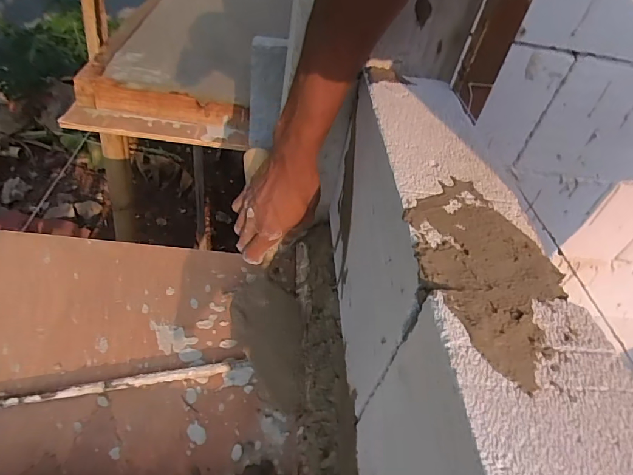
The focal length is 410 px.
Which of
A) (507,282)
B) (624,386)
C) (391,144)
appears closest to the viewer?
(624,386)

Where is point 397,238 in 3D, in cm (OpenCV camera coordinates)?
(5.7, 0.1, 28.4)

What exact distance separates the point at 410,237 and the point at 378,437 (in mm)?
148

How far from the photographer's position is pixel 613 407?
7.55 inches

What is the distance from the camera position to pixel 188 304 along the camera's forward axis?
548 millimetres

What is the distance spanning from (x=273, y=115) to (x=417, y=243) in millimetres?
637

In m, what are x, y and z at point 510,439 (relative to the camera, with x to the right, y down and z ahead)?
(0.083, 0.086, 0.173)

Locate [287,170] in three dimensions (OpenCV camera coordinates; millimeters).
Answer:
(-30, -69, 420)

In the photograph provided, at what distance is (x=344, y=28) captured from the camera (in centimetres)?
36.1

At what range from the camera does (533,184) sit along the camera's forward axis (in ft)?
2.457

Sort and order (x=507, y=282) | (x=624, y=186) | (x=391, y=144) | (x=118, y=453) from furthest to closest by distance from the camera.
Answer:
(x=624, y=186), (x=118, y=453), (x=391, y=144), (x=507, y=282)

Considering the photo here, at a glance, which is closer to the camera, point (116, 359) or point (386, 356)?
point (386, 356)

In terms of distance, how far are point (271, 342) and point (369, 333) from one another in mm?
164

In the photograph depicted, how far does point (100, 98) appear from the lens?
844mm

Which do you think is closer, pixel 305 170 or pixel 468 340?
pixel 468 340

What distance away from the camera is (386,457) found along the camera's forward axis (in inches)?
10.70

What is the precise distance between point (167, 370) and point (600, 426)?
0.417m

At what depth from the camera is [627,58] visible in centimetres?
60.7

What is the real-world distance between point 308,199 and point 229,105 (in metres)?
0.524

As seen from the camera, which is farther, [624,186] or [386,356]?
[624,186]

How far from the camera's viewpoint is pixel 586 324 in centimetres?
22.8

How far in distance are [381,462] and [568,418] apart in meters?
0.139

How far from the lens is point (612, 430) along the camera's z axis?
7.21 inches
